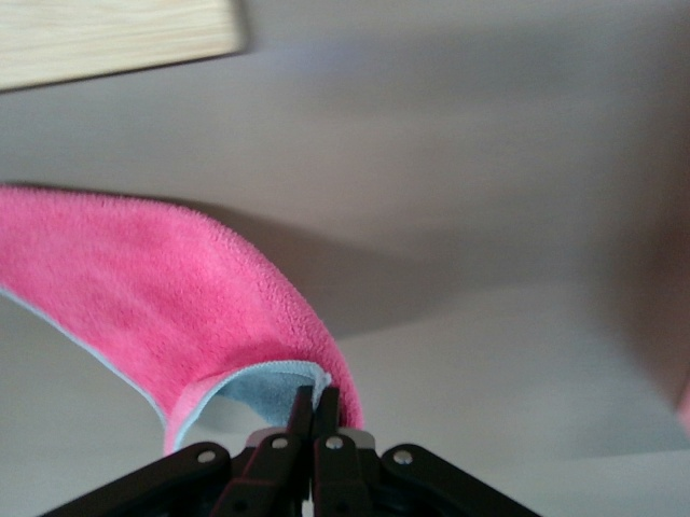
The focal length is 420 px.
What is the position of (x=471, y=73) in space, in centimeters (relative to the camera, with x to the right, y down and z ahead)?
(6.0, -9.0, 20.0)

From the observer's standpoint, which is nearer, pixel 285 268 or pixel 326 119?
pixel 326 119

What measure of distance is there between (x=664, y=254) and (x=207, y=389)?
0.899 feet

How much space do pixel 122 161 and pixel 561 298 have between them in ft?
0.890

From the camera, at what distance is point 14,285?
9.08 inches

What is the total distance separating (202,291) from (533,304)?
0.203m

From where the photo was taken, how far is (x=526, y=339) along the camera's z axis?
0.929ft

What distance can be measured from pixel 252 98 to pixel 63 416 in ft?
0.928

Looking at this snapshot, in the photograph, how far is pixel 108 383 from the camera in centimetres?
29.8

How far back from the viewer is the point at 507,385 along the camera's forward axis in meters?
0.305

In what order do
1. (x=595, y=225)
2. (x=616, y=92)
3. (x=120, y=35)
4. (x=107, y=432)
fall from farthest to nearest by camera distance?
(x=107, y=432) → (x=595, y=225) → (x=616, y=92) → (x=120, y=35)

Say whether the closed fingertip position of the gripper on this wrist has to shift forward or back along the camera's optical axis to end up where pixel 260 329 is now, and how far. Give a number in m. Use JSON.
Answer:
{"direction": "forward", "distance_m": 0.036}

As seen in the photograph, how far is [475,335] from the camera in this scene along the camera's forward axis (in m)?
0.281

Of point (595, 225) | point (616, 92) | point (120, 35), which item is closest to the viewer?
point (120, 35)

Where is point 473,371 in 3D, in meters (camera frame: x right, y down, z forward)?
(0.090, 0.079, 0.297)

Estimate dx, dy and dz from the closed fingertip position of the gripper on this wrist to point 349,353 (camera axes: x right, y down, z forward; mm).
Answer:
(12, 5, 123)

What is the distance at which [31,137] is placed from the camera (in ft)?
0.693

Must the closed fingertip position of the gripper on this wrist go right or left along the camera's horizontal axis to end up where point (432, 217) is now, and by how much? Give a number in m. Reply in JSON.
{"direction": "right", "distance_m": 0.059}

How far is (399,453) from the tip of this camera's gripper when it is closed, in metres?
0.060

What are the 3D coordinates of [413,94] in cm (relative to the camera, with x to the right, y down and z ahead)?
(3.2, -8.2, 20.4)

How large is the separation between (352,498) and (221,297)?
14.2 cm

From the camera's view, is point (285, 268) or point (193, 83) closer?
point (193, 83)

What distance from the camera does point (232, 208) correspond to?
23.3cm

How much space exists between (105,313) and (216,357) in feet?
0.229

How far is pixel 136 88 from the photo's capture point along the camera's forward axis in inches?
7.89

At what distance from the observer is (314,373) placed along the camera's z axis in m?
0.167
